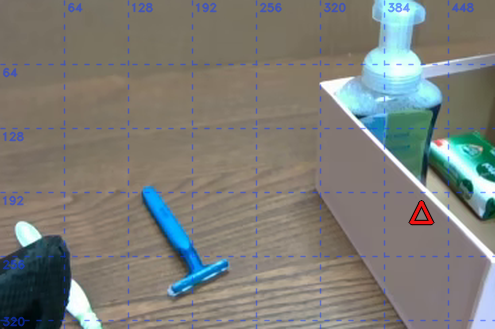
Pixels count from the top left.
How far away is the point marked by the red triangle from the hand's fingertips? ~15.2 cm
